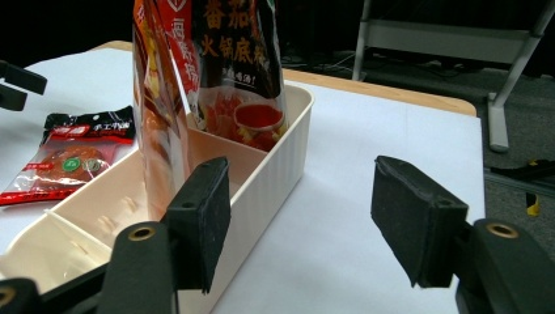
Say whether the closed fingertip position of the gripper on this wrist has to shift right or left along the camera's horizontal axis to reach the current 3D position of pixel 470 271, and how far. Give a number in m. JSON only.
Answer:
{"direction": "right", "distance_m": 0.034}

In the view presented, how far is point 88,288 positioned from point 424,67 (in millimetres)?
2239

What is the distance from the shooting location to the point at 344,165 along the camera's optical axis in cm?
31.5

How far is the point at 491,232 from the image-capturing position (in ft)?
0.205

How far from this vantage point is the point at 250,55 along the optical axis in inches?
8.28

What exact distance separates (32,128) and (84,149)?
0.143m

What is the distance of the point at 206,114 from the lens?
280 millimetres

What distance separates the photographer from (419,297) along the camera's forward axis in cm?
21.0

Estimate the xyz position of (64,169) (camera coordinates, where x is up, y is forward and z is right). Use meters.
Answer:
(-0.012, 0.297, -0.223)

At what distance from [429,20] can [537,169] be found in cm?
105.4

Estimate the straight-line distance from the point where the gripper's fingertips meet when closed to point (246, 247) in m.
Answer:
0.129

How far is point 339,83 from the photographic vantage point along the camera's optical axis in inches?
19.38

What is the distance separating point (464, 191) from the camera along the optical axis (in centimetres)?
28.3

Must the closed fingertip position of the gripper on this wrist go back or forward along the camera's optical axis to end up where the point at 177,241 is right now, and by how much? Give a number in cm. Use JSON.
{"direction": "back", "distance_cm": 4.2}

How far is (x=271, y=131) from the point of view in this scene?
0.743 feet

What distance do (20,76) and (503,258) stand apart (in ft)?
1.559

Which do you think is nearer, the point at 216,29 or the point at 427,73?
the point at 216,29

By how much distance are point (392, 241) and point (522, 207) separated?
4.385 ft

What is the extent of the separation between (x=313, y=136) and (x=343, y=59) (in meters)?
1.843

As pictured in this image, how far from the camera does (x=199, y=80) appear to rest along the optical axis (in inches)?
10.42

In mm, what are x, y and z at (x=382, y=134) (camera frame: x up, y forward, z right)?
(30, 354, 133)

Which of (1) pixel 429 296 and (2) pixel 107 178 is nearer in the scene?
(1) pixel 429 296

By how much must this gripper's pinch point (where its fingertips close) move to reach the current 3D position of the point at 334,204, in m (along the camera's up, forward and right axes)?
(-0.037, 0.164, 0.047)

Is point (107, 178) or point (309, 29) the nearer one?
point (107, 178)

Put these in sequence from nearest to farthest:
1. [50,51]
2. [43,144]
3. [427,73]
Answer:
1. [43,144]
2. [50,51]
3. [427,73]

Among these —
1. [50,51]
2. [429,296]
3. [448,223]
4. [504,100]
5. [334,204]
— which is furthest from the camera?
[504,100]

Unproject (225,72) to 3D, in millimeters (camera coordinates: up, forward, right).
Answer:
(71, 234, -42)
